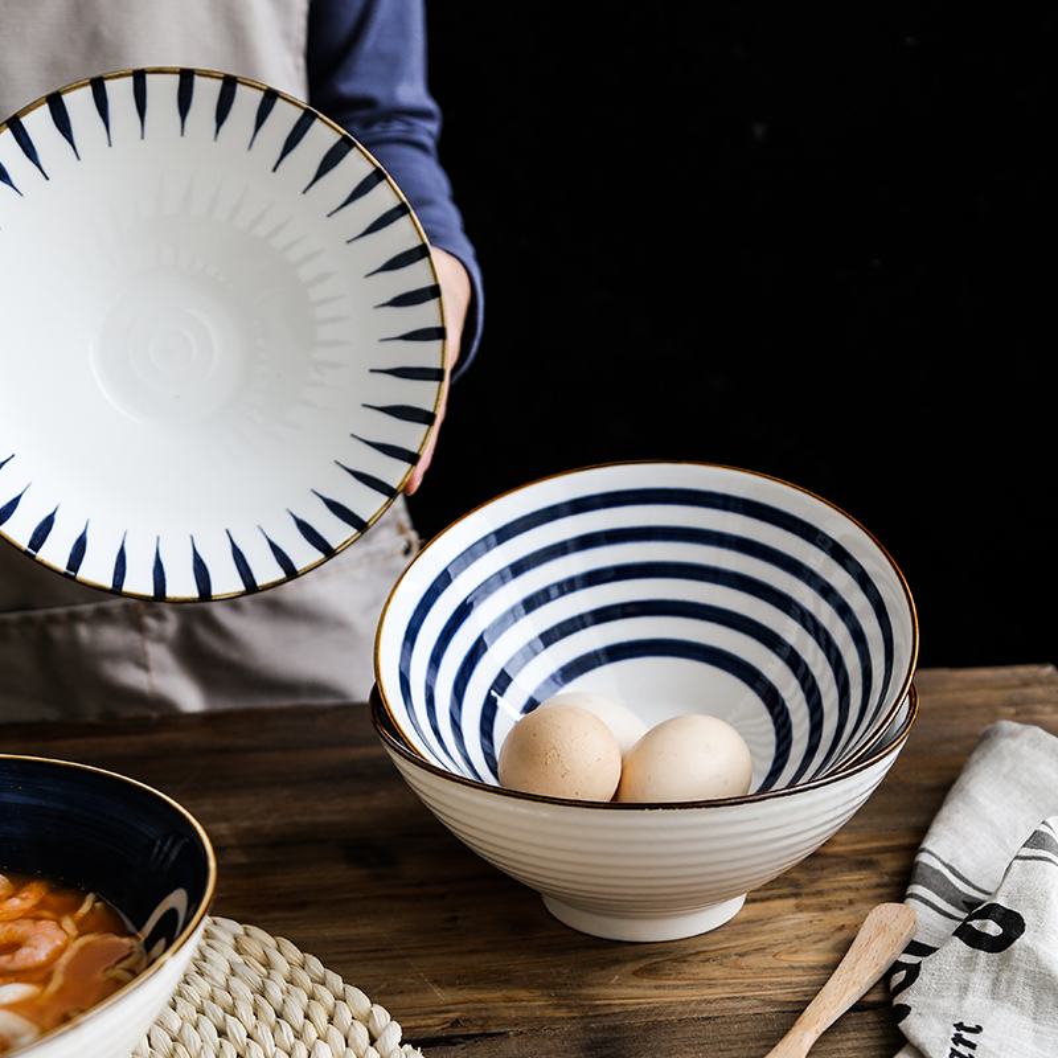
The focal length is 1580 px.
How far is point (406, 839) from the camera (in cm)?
74.0
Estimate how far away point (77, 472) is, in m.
0.766
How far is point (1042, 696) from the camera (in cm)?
83.3
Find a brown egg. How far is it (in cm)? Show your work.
Pixel: (687, 762)
Edges: (622, 773), (749, 753)
Span in pixels = √((749 − 622)² + (773 − 753)²) = 129 px
Real span ≈ 5.4 cm
Depth = focal length × real span / span in pixels = 1580 × 5.4 / 129 = 66.1 cm
